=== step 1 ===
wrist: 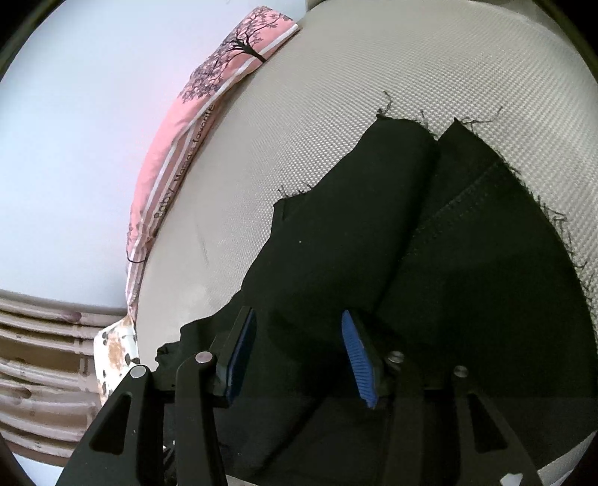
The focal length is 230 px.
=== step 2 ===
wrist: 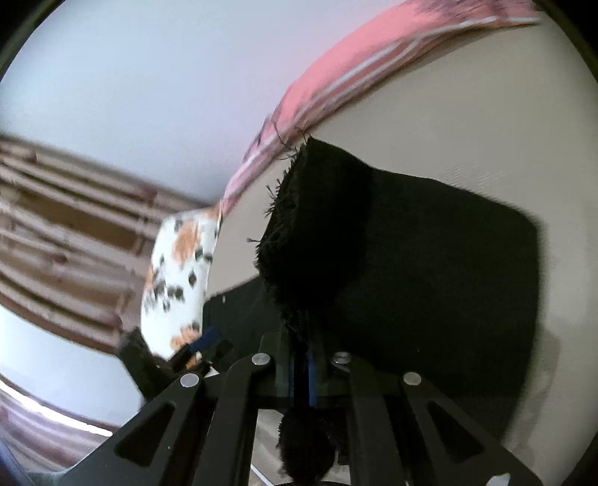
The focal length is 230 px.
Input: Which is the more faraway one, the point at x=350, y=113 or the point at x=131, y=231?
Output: Farther: the point at x=131, y=231
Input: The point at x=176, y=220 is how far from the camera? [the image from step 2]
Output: 927 mm.
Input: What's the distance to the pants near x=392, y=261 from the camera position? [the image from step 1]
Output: Maybe 115 mm.
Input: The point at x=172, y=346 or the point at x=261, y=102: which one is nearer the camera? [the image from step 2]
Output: The point at x=261, y=102, I think.
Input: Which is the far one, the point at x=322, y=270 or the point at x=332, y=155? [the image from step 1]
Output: The point at x=332, y=155 is further.
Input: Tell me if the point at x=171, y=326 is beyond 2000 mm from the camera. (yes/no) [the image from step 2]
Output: no
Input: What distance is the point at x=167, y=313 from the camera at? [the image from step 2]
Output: Approximately 782 mm.
